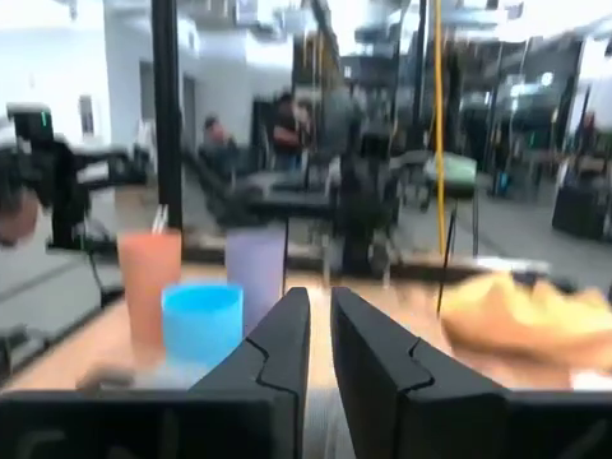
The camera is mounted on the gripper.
1. In this image, which is closer: pixel (166,64) or pixel (574,259)?
Pixel (166,64)
2. Camera distance of pixel (505,162)?
5.71 m
3. Depth reading at pixel (267,68)?
4.96 m
